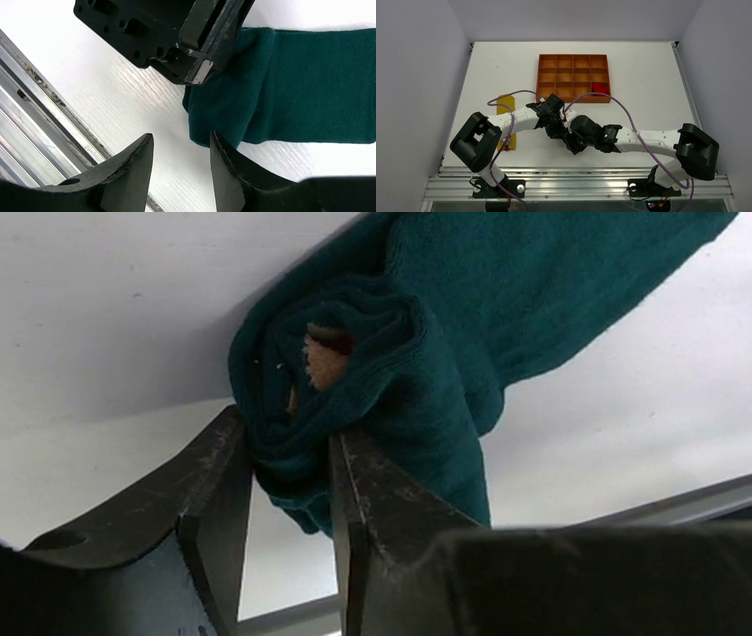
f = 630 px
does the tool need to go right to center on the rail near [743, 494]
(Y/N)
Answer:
Y.
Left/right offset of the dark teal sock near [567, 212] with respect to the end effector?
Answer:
Right 0.067 m.
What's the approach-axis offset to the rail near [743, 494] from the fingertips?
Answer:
0.085 m.
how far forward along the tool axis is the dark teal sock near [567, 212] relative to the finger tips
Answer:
0.039 m.
